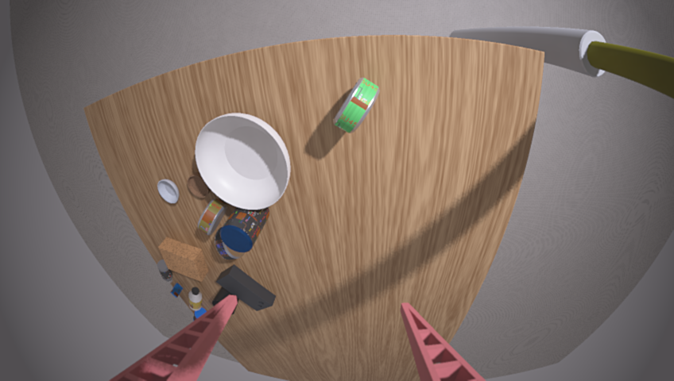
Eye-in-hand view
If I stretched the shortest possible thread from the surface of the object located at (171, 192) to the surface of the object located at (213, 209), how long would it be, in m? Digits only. 0.096
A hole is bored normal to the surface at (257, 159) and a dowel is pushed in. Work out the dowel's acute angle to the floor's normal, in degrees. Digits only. 0
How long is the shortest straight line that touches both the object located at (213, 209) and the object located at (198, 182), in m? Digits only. 0.020
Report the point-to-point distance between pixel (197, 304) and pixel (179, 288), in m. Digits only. 0.110
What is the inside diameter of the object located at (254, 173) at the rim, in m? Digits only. 0.192
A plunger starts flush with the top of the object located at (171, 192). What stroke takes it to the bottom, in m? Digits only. 0.018
